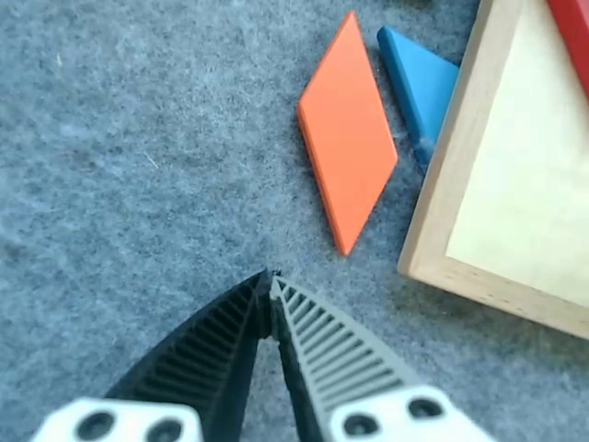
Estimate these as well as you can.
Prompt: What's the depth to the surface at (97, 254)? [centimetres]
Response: about 12.6 cm

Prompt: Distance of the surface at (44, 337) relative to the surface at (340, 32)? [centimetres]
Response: about 12.7 cm

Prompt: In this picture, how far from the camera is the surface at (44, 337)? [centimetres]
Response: about 12.4 cm

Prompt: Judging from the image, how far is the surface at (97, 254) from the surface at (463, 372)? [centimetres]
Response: about 12.2 cm

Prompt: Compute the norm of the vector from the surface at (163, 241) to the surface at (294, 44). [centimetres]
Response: about 7.5 cm

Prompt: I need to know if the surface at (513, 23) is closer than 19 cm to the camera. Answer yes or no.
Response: yes

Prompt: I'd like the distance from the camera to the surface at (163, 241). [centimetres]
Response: about 12.8 cm

